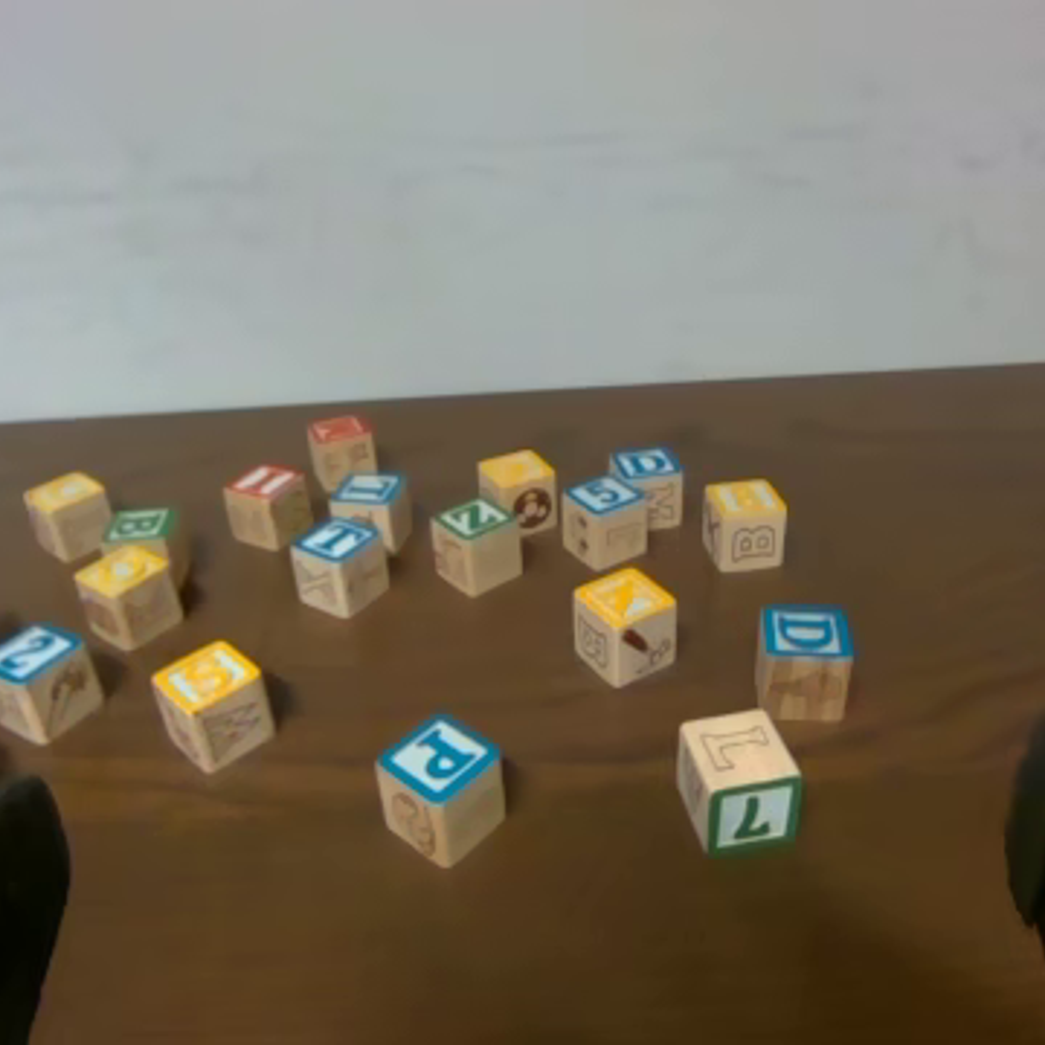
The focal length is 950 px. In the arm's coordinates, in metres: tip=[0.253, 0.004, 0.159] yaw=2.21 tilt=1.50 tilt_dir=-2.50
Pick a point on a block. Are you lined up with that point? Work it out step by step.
Block: pixel (439, 767)
Spot straight below the gripper: below the picture
Gap right in the picture ≈ -0.039 m
Gap up in the picture ≈ 0.156 m
Picture right, in the arm's axes = (cos(yaw), sin(yaw)) = (cos(2.21), sin(2.21)) = (-0.597, 0.803)
Picture up, in the arm's axes = (-sin(yaw), cos(yaw)) = (-0.803, -0.597)
Move = gap right × picture right + gap up × picture up = -0.039 × (-0.597, 0.803) + 0.156 × (-0.803, -0.597) = (-0.102, -0.124) m
Goal = tip + move = (0.253, 0.004) + (-0.102, -0.124) = (0.151, -0.120) m
Distance to move = √((-0.102)² + (-0.124)²) = 0.161 m
Lined up (within 0.02 m)? 0.161 ≥ 0.02, so no
